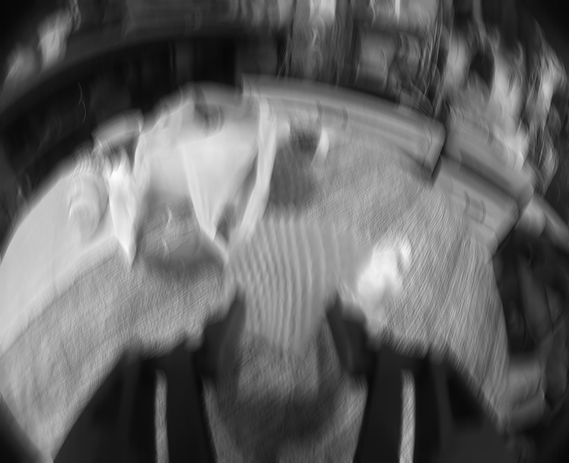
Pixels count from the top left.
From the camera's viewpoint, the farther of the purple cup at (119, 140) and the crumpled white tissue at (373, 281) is the purple cup.
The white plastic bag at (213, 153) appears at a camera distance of 142 mm.
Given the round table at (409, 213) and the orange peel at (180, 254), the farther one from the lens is the round table.
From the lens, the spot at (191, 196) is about 138 mm away.
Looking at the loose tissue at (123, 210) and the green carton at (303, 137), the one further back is the green carton.
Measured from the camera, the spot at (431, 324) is 133 mm away.
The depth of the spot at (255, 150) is 147 mm.
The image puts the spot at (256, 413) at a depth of 95 mm.
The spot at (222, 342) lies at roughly 76 mm from the camera.
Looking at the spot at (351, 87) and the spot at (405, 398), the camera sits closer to the spot at (405, 398).
